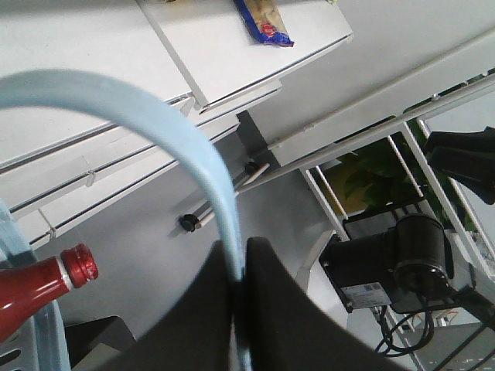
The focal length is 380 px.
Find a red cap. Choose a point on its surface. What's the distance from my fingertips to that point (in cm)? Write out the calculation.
Where the fingertips would meet: pixel (238, 263), depth ≈ 12.0 cm
Red cap: pixel (78, 259), depth ≈ 27.6 cm
Forward = object depth - fingertip depth = 27.6 - 12.0 = 15.6 cm
Right of the fingertips ≈ -11.4 cm
Down from the fingertips ≈ 3.6 cm
Distance = √(forward² + right² + down²) = √(15.6² + (-11.4)² + 3.6²) = 19.7 cm
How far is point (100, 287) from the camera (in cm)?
106.0
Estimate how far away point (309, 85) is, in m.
1.59
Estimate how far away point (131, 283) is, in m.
1.13
